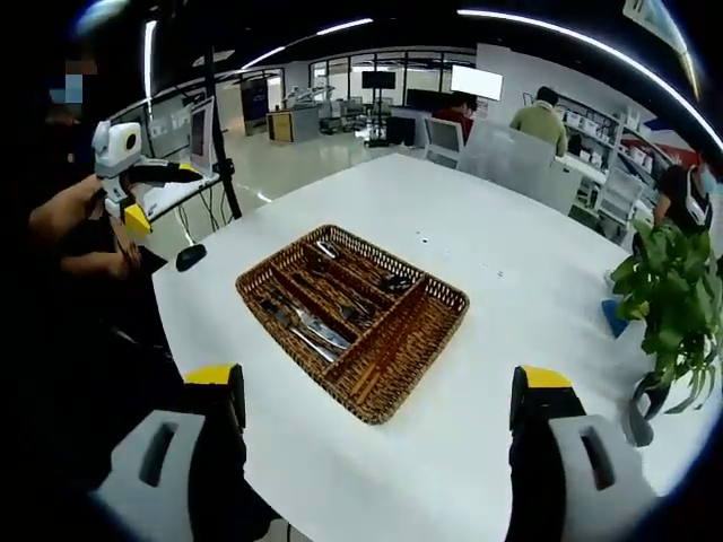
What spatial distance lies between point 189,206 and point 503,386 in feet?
12.33

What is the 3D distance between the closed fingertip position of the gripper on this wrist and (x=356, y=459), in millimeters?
224

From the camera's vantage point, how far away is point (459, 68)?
2.02 m

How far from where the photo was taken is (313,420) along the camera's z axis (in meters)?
0.27

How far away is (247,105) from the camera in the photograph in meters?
4.66

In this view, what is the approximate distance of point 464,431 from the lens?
0.25 metres

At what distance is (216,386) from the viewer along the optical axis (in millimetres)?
70

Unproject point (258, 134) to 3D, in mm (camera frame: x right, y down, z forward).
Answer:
(-3200, -3512, 5278)

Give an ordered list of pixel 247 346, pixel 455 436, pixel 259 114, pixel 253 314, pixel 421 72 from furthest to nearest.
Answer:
pixel 259 114, pixel 421 72, pixel 253 314, pixel 247 346, pixel 455 436

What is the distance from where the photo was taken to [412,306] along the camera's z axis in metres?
0.41

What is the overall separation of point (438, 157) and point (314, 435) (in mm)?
2247

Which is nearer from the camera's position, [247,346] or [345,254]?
[247,346]

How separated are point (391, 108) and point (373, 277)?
4907mm

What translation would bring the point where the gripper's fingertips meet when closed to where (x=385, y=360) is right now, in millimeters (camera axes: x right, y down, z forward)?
(4, 91, 209)

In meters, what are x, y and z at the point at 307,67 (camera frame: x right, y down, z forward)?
(-1.885, -5.488, 4.799)

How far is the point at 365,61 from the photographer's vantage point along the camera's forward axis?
4371mm

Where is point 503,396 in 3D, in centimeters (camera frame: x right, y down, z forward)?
(19.6, 20.5, 28.6)

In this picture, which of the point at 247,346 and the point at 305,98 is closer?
the point at 247,346

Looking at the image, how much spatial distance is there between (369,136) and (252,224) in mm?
4640

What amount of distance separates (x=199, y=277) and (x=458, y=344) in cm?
57.9

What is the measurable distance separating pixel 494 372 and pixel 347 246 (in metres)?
0.39

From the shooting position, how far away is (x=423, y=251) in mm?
544

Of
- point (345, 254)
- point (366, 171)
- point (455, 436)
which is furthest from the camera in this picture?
point (366, 171)

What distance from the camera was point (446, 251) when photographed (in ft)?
1.79

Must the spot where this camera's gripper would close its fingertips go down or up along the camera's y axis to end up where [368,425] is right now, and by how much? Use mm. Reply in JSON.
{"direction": "down", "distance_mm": 162}

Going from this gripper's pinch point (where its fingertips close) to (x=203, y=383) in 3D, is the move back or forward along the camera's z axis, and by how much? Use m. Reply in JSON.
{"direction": "back", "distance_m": 0.059}

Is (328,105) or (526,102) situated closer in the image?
(526,102)
